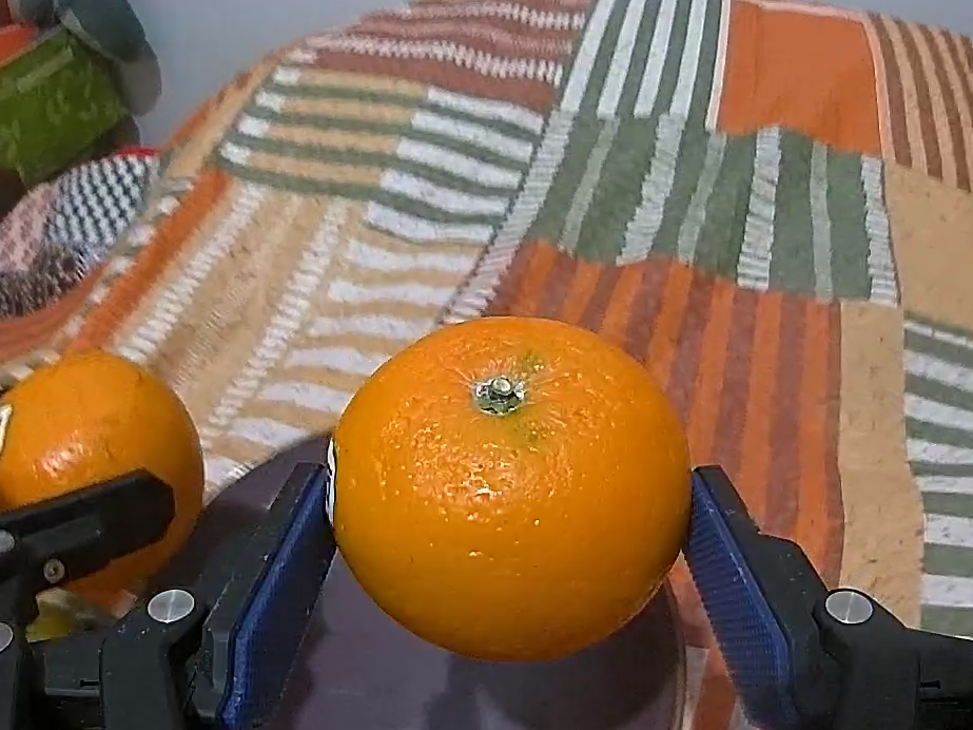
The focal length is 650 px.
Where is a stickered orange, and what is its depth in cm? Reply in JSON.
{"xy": [508, 506], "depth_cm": 9.3}
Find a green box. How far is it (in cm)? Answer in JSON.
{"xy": [45, 107], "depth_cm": 112.1}
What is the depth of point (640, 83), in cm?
40.9
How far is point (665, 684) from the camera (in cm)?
16.5
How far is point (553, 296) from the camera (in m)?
0.310
